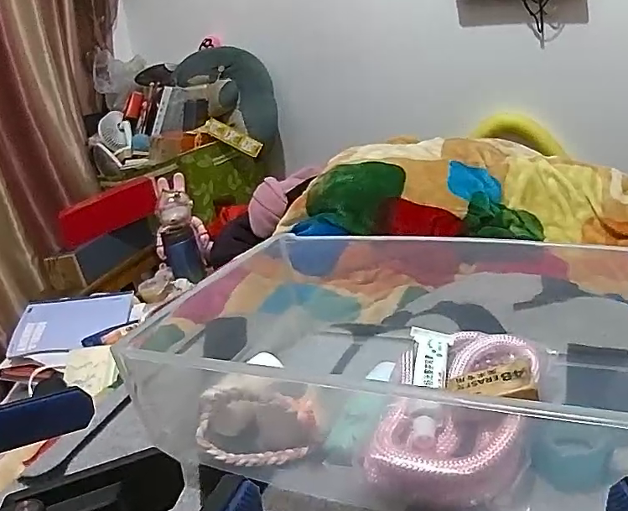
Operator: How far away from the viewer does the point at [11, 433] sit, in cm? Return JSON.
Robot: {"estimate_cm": 17.9}
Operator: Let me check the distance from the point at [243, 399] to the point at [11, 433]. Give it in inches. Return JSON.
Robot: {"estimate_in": 4.1}
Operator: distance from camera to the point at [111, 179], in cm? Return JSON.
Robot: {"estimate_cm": 199.3}
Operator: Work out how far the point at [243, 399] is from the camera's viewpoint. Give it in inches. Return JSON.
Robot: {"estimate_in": 8.6}
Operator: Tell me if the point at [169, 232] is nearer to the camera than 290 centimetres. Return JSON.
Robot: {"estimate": true}
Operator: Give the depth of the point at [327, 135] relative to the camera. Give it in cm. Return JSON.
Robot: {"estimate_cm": 196.5}
